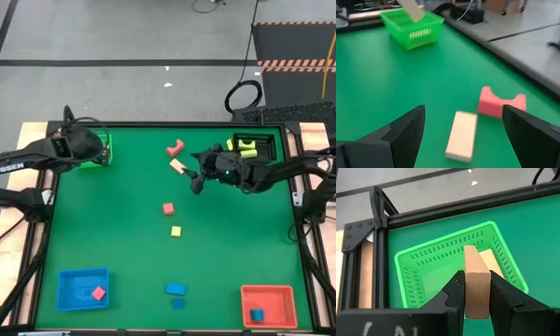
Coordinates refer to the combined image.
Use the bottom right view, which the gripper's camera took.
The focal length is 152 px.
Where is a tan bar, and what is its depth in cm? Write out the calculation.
Pixel: (475, 280)
Edges: (465, 282), (490, 282)
Size in pixels = 490 - 465 = 25 px
True size ≈ 1.5 cm
Depth = focal length * true size / size in pixels = 152 * 1.5 / 25 = 9.1 cm
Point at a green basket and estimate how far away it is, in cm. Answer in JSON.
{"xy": [421, 262], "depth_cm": 25.2}
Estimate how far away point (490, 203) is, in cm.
29.4
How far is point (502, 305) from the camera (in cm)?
7.0
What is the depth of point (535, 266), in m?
0.251
